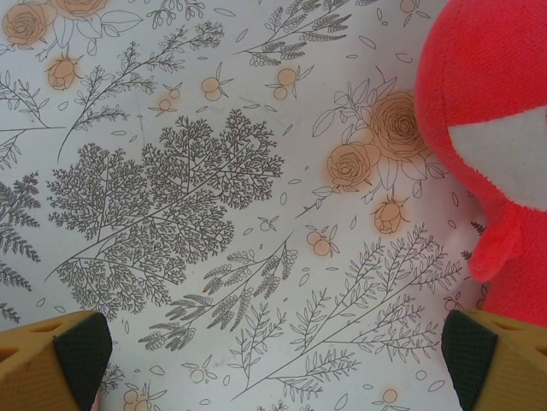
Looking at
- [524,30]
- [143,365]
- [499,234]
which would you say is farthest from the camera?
[143,365]

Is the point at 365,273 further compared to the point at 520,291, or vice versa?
the point at 365,273

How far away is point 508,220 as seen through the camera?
151 mm

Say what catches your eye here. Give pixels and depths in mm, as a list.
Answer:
- red plush toy (487,128): 132 mm

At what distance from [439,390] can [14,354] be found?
0.218 meters

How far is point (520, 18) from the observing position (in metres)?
0.122

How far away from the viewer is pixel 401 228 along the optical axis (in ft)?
0.674

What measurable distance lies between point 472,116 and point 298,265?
0.119 m

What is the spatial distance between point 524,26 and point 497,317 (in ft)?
0.346

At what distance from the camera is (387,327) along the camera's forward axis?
0.664 feet

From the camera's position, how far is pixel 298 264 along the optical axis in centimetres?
20.4

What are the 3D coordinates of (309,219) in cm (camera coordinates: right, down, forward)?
(2.2, 0.9, 20.5)

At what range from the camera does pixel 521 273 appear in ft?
0.545

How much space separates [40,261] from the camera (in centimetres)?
20.2

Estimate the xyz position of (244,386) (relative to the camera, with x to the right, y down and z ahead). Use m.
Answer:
(-0.018, 0.108, 0.200)

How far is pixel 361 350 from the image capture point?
0.202 m

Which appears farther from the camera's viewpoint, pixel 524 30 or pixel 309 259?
pixel 309 259

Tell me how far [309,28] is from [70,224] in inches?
7.53
